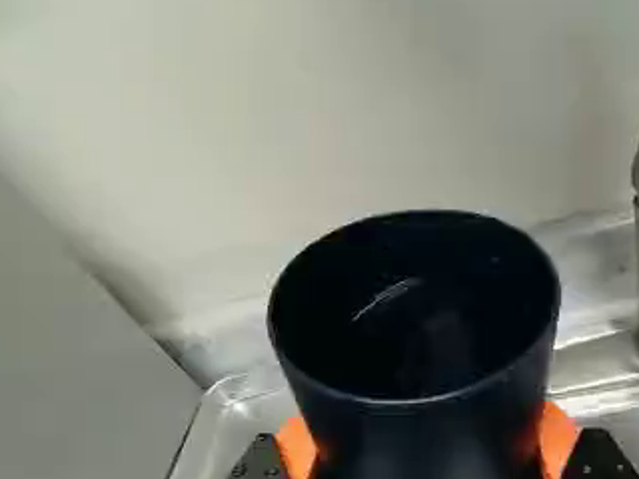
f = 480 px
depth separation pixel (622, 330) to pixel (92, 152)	10.0 centimeters
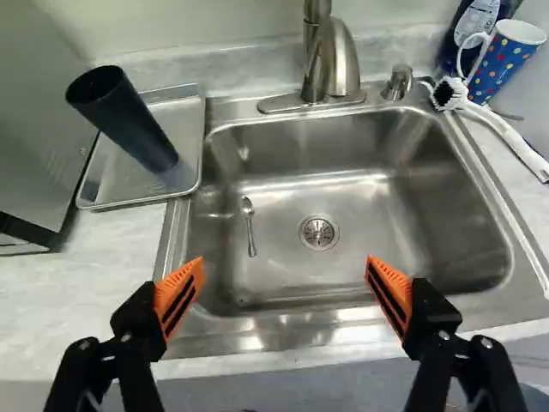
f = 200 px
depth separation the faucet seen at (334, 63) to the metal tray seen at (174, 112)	26.5 centimeters
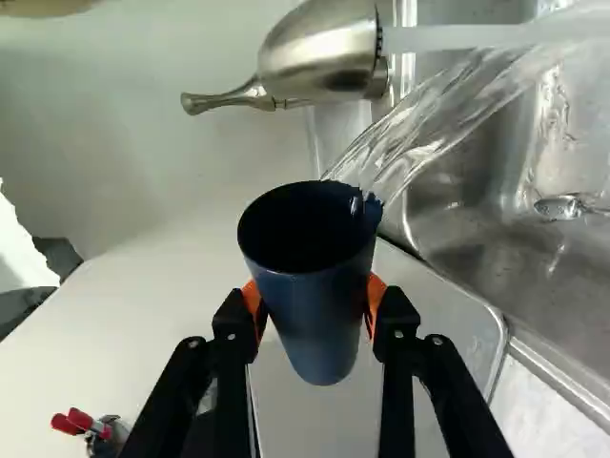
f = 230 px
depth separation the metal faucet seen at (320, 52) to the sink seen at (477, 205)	27.7 centimeters
